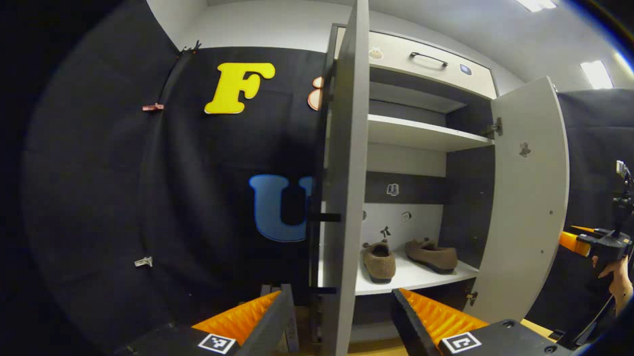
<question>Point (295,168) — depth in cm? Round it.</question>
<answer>95</answer>
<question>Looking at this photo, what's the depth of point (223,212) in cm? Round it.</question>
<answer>86</answer>
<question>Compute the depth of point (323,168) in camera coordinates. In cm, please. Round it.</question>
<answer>45</answer>
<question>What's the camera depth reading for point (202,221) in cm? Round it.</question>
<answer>83</answer>
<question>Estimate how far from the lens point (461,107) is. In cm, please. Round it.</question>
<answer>64</answer>
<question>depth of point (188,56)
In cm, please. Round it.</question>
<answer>77</answer>
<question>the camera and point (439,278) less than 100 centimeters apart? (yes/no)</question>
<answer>Yes</answer>
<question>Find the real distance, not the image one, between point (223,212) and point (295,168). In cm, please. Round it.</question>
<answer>38</answer>
